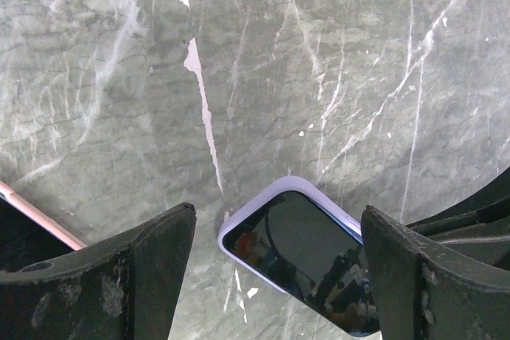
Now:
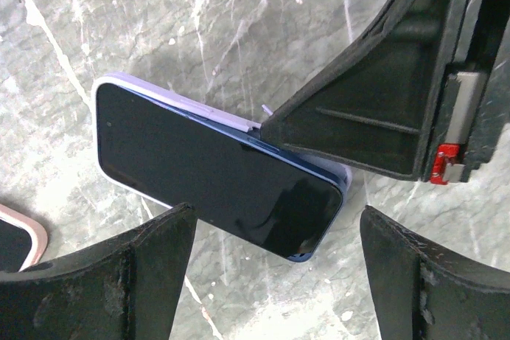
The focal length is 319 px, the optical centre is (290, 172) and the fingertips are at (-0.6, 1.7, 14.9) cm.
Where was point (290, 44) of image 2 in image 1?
[375, 166]
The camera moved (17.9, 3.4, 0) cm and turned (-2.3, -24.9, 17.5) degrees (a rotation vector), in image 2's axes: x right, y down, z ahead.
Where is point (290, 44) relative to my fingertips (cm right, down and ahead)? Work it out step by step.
Match in image 1: (375, 166)
Lens distortion: small
With the camera's turn undone = (375, 166) rotated by (2.3, 24.9, -17.5) degrees = (544, 93)
Disparity in x = 544 − 290 = 254 px
Pixels from centre = 544 − 290 = 254 px
Depth = (focal length × move right − pixels from centre × move ahead) ÷ disparity = (319 × 17.9 − 254 × 0) ÷ 254 = (5710.1 − 0) ÷ 254 = 5710.1 ÷ 254 = 22.5 cm
Right of the camera = (x − centre x) × depth ÷ focal length = (290 − 290) × 22.5 ÷ 319 = 0.0 cm
Down from the camera = (y − centre y) × depth ÷ focal length = (44 − 172) × 22.5 ÷ 319 = -9.0 cm
Offset = (right, down, depth) − fingertips = (0.0, -9.0, 22.5) − (-0.6, 1.7, 14.9) = (0.6, -10.7, 7.6) cm
Is that point where the fingertips would close? no
